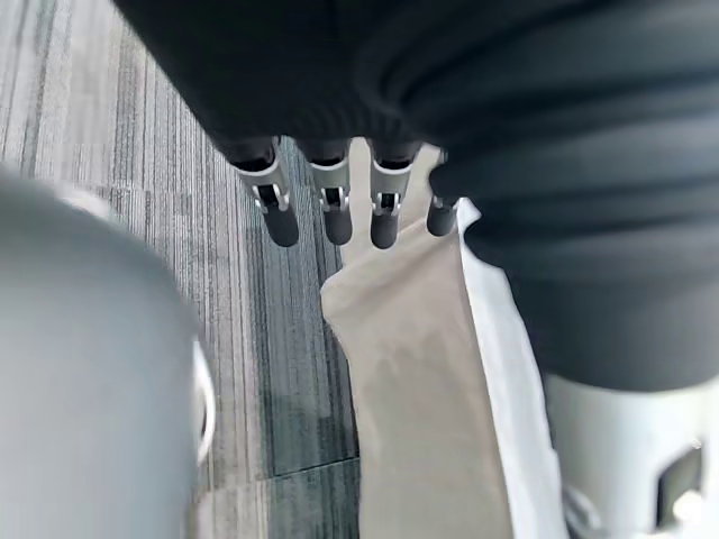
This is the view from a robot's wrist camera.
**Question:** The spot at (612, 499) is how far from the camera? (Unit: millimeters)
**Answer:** 73 mm

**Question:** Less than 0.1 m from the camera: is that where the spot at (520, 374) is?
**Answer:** no

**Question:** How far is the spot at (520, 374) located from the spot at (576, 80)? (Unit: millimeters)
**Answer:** 218 mm

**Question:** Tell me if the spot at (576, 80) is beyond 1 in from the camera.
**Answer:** yes

